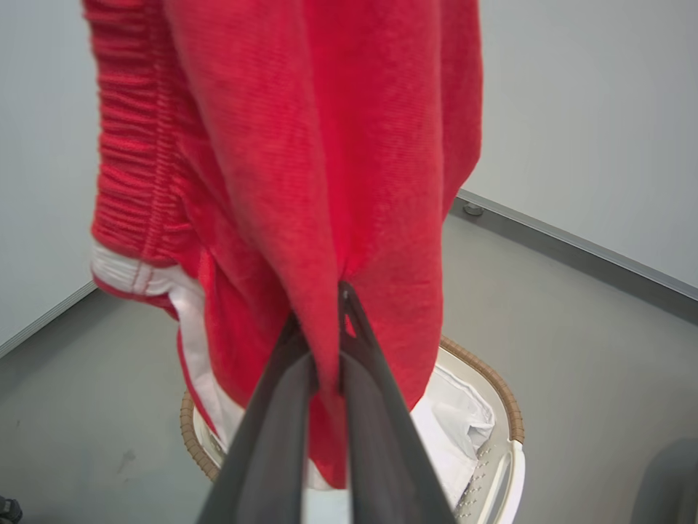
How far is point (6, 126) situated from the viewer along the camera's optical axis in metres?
0.337

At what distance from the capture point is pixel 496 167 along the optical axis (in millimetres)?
587

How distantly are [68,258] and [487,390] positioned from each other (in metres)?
0.551

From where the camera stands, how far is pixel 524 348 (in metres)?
0.560

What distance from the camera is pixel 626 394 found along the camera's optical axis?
0.518 meters

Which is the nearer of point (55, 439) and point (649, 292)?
point (55, 439)

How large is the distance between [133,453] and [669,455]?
0.680 m

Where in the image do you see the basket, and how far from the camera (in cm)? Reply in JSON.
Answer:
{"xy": [499, 397], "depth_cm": 35.4}

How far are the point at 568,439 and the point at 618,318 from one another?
0.786ft

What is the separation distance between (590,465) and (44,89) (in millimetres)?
778

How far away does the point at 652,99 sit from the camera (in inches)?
16.88

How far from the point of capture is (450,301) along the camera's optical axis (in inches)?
23.64

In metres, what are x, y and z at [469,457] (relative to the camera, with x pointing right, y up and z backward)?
(0.123, -0.200, -0.374)

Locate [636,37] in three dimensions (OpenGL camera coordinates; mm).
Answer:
(314, 245, -401)

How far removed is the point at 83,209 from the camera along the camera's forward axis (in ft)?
1.464

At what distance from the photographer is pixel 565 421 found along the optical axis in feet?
1.607

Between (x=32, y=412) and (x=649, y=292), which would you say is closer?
(x=32, y=412)

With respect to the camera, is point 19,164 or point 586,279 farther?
point 586,279
